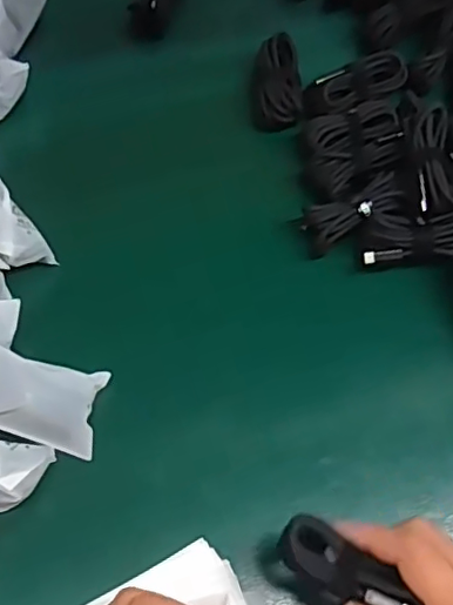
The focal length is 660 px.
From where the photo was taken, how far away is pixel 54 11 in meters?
0.584

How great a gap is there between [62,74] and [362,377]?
1.139 feet

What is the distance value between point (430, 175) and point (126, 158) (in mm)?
229

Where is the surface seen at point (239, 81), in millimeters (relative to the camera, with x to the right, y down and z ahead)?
(10, -181, 562)

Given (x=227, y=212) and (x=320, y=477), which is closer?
(x=320, y=477)

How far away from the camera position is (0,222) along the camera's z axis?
1.442 feet

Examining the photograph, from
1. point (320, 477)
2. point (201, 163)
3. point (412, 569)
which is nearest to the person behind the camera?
point (412, 569)

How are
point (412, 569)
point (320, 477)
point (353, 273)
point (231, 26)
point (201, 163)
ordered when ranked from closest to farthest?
point (412, 569)
point (320, 477)
point (353, 273)
point (201, 163)
point (231, 26)

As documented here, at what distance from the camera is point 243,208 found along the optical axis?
49.9 centimetres

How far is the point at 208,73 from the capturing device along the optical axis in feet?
1.856

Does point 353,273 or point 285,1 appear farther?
point 285,1

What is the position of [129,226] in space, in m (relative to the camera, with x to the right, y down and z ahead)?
(-0.073, -0.057, 0.497)

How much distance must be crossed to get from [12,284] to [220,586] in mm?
249

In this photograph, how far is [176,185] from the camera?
1.690 feet

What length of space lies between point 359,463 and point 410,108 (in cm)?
27.4

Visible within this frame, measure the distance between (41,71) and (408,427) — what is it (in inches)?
15.98

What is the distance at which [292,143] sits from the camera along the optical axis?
1.738ft

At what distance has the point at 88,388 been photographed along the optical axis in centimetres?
40.7

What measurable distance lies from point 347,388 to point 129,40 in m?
0.350

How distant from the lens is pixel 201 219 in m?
0.497

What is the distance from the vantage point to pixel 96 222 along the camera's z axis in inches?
19.58

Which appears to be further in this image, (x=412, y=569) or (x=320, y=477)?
(x=320, y=477)

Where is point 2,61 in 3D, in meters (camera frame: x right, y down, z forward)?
(-0.172, -0.184, 0.516)
